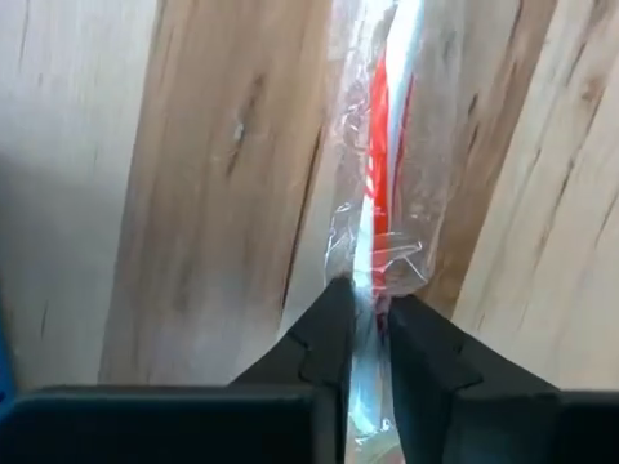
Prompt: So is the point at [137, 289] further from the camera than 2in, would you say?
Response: Yes

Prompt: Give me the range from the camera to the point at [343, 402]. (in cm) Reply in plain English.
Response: The point at [343, 402] has a depth from the camera of 6.2cm.

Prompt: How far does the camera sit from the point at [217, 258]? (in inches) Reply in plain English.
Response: The point at [217, 258] lies at roughly 3.9in from the camera.

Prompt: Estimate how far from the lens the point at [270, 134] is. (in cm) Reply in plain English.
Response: The camera is separated from the point at [270, 134] by 9.3cm.

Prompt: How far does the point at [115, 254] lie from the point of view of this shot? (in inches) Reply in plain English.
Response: Measured from the camera, the point at [115, 254] is 3.9in away.

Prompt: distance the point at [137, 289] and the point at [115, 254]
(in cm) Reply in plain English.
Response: Between the point at [137, 289] and the point at [115, 254], the distance is 1.0cm.

